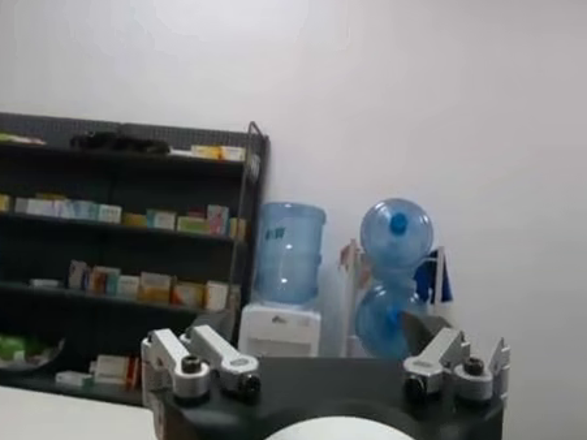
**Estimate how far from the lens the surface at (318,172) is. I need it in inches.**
about 80 in

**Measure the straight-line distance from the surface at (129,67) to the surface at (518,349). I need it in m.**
about 2.30 m

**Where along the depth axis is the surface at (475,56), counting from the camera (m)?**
about 2.01 m

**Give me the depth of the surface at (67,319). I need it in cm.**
about 201 cm

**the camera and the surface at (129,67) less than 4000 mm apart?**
yes

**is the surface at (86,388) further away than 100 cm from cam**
yes

